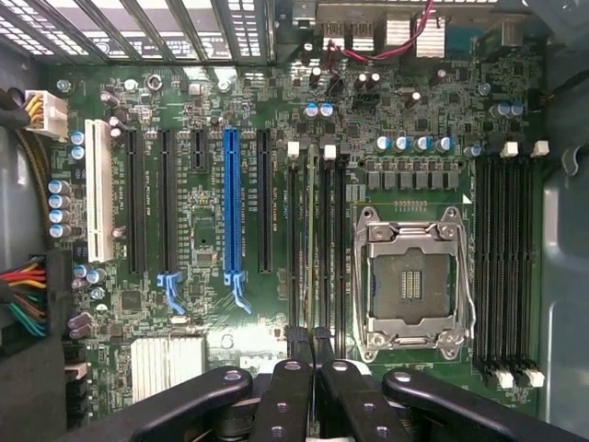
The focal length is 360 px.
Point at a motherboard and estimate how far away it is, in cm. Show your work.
Location: (244, 204)
Edge pixels: (52, 234), (540, 228)
Size in pixels = √((540 − 52)² + (234 − 228)²) = 488 px
True size ≈ 31.8 cm
Depth = focal length × true size ÷ size in pixels = 360 × 31.8 ÷ 488 = 23.5 cm
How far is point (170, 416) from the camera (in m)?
0.081
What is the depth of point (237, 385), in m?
0.095
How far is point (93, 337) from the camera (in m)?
0.235
